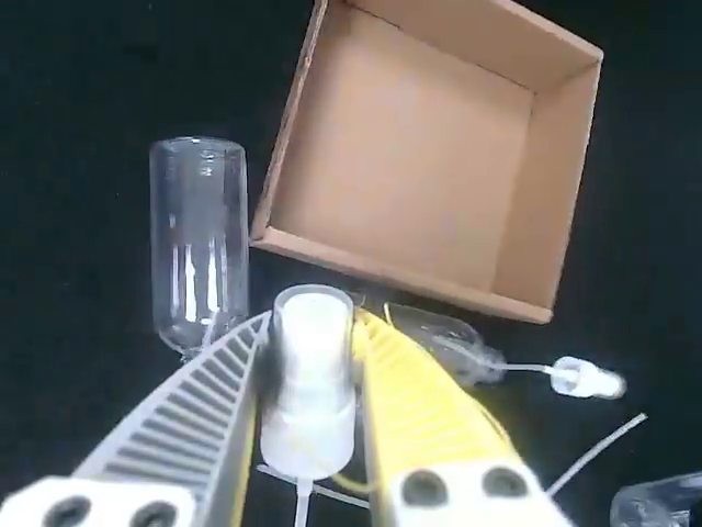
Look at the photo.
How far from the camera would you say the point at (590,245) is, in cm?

The point at (590,245) has a depth from the camera of 33.1 centimetres.

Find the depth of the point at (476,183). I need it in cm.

The point at (476,183) appears at a camera distance of 31.2 centimetres.

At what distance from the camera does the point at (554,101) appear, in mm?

From the viewpoint of this photo, the point at (554,101) is 313 millimetres away.

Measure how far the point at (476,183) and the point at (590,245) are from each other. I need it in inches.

The vector from the point at (476,183) to the point at (590,245) has a length of 3.6 inches.

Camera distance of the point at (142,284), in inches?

The depth of the point at (142,284) is 10.0 inches.

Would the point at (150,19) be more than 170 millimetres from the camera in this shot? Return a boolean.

true

